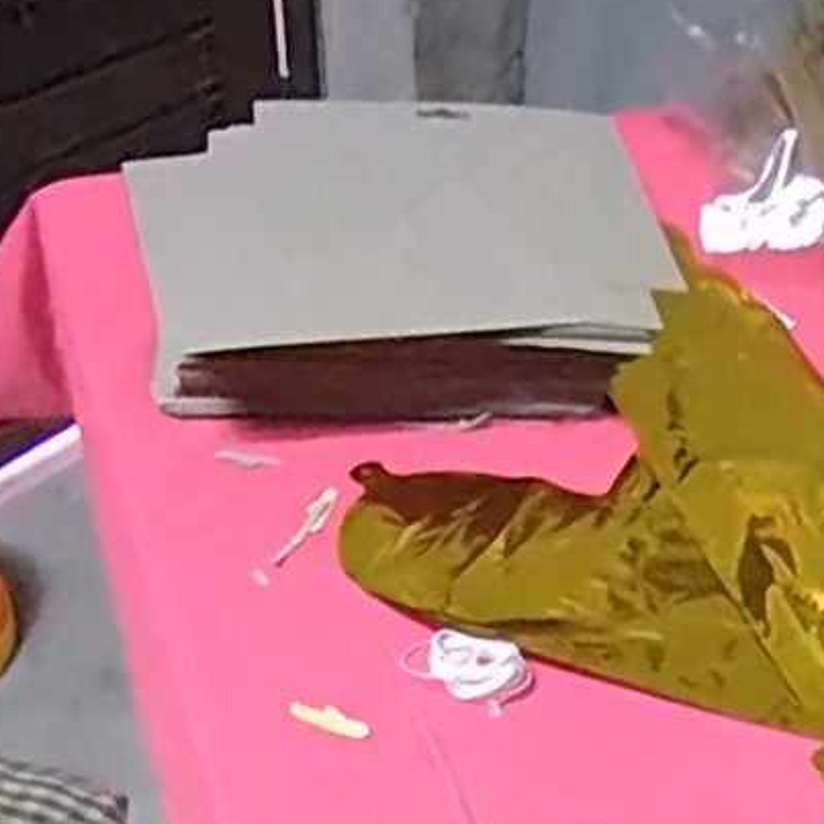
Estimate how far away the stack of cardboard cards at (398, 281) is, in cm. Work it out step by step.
Edges: (142, 260), (675, 260)
Physical size ≈ 25.3 cm
Apparent size = 675 - 142 = 533 px
Focal length ≈ 1260 px
Distance from the camera = focal length × physical size / apparent size = 1260 × 25.3 / 533 = 59.8 cm
